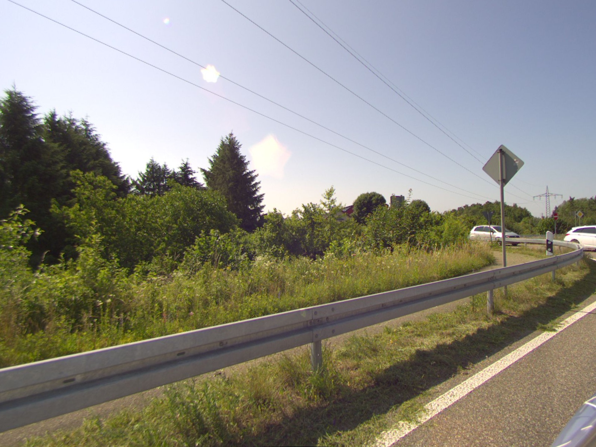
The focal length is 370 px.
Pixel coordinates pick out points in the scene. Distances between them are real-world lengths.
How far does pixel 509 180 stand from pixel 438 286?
3798 millimetres

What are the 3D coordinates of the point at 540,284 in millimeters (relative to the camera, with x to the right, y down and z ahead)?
(5295, 1289, 8055)

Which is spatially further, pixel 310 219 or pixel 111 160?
pixel 111 160

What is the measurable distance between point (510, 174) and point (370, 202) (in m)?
65.5

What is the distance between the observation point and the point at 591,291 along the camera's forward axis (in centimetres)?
809

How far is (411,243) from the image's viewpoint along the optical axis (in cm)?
1468

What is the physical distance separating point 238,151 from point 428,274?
113 ft

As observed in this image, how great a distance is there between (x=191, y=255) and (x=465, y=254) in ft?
32.4

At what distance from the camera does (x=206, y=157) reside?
2020 inches

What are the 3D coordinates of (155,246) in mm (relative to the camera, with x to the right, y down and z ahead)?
(-8198, 1241, 21313)

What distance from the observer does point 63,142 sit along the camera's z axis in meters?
33.3

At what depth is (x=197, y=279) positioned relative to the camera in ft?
25.5

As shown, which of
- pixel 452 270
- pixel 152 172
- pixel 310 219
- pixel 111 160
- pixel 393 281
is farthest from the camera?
pixel 152 172

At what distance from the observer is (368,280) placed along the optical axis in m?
9.18

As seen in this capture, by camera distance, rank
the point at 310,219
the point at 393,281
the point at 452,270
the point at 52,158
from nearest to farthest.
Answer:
the point at 393,281, the point at 452,270, the point at 310,219, the point at 52,158

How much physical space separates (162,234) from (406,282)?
16.5 meters

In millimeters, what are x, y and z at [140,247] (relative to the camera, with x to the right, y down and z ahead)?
(-8851, 1305, 20794)

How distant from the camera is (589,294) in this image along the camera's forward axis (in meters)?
7.78

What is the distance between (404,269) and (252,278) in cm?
479

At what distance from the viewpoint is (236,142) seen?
143 feet

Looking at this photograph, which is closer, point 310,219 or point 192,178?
point 310,219

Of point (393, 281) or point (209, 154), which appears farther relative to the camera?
point (209, 154)

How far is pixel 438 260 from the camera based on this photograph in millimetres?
11997
